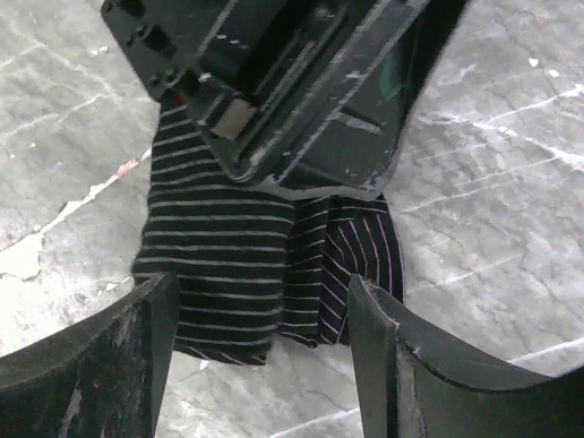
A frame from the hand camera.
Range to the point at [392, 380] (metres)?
0.089

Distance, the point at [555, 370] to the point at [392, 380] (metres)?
0.160

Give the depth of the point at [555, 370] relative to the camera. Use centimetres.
21.2

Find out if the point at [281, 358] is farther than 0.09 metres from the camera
Yes.

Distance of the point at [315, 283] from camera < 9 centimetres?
No.

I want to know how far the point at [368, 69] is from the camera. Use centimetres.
10.4

